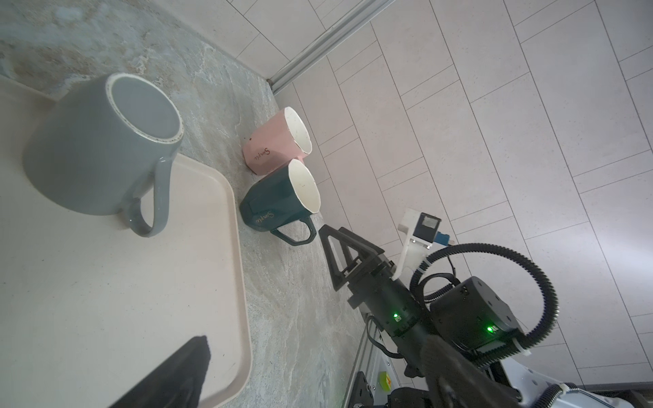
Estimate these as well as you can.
Question: Which direction, right or left as seen by the camera, moves the pink mug at (x=277, y=143) horizontally farther from the grey mug at (x=103, y=146)?
Answer: right

Question: Cropping away the half of the image without the grey mug at (x=103, y=146), which half would be kept, right or left?
Answer: left

Question: To set a cup down as far from the tray at (x=107, y=296) as possible, which side of the image should it go on, right or left?
Answer: right

Question: If depth is the z coordinate along the optical axis, pointing away from the lens, is the depth of the grey mug at (x=103, y=146) lower than that of the pink mug at (x=277, y=143)?
Answer: yes

